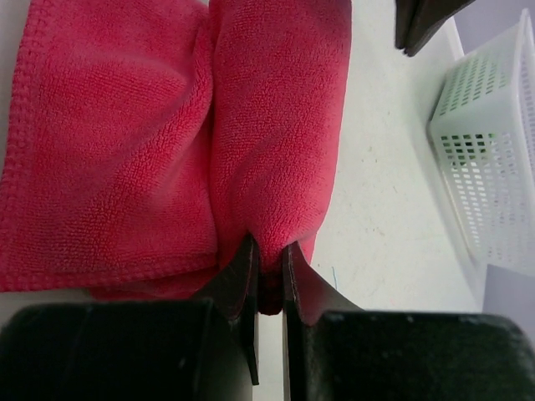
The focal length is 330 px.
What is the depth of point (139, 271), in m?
0.134
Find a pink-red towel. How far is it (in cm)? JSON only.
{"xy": [166, 150], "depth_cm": 14.2}
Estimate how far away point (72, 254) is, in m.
0.121
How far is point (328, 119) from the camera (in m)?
0.146
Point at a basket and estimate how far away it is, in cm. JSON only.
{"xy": [489, 167], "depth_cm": 40.0}
